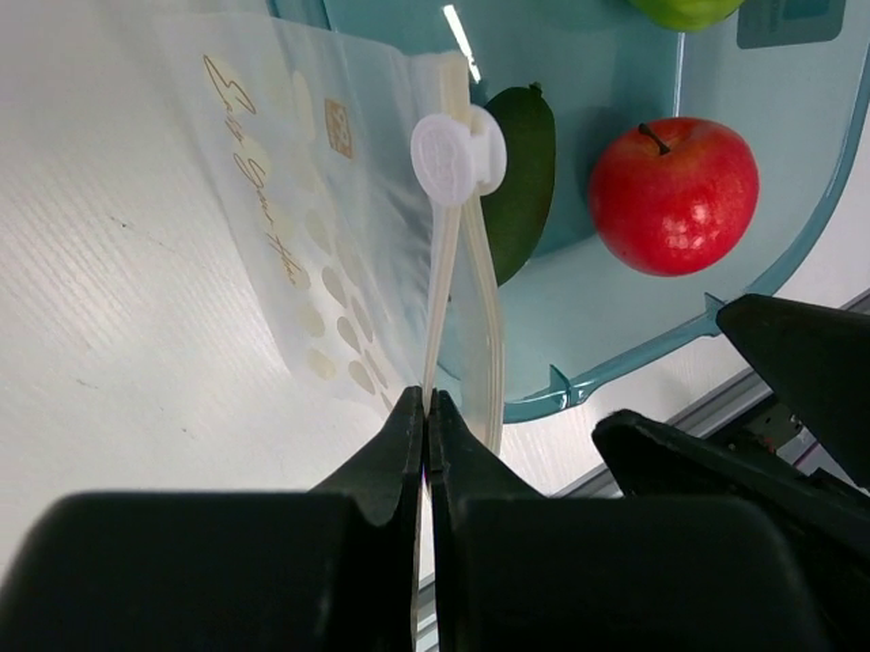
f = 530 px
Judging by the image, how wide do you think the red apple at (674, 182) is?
7.7 centimeters
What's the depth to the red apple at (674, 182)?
24.0 centimeters
